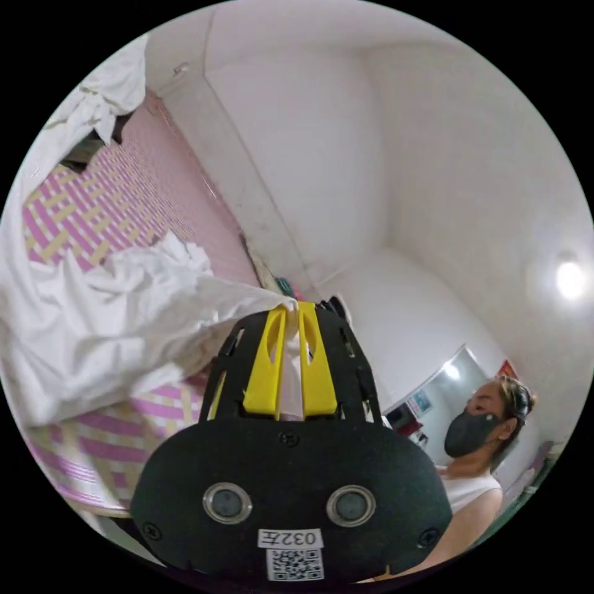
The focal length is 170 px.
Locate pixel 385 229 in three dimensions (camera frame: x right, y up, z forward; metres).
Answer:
(1.803, 1.517, 3.178)

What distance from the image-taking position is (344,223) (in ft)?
9.006

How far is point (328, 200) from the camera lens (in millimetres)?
2358

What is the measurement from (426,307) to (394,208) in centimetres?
192.5

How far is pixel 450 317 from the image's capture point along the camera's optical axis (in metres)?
2.280

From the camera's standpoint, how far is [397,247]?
3.315m

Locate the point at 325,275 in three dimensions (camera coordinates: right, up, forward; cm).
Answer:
(52.8, 53.9, 339.2)

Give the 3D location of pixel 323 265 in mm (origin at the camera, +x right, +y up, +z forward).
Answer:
(454, 685, 3205)

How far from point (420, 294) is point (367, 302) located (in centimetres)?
100.2

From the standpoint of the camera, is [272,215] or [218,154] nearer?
[218,154]

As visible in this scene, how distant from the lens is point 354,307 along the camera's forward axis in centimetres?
299.7

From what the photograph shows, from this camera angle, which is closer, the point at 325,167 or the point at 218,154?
the point at 218,154

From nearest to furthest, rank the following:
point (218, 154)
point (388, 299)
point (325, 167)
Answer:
point (218, 154)
point (325, 167)
point (388, 299)

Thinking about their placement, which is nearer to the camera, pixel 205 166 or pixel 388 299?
pixel 205 166

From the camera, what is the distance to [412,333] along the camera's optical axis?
242.2 cm

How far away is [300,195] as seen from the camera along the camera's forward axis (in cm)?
215.6

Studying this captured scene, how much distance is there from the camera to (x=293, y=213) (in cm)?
231.3

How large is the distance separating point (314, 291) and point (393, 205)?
2328 millimetres

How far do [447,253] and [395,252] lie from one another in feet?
4.007

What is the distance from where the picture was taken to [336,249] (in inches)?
121.25

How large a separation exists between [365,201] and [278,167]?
62.83 inches

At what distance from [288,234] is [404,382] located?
2.812 meters

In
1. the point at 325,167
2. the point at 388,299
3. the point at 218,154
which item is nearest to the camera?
the point at 218,154
